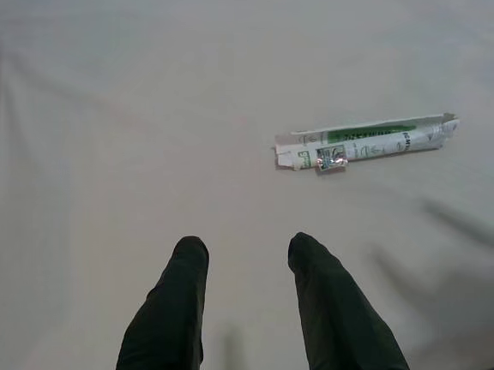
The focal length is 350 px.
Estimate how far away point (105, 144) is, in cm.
34.8
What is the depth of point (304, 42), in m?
0.38
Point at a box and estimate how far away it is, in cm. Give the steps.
Location: (364, 140)
Edges: (276, 155), (452, 133)
Span in the image = √((452 − 276)² + (155 − 133)²) = 177 px
True span ≈ 13.6 cm
Distance = focal length × true span / span in the image = 350 × 13.6 / 177 = 26.9 cm
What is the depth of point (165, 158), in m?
0.32
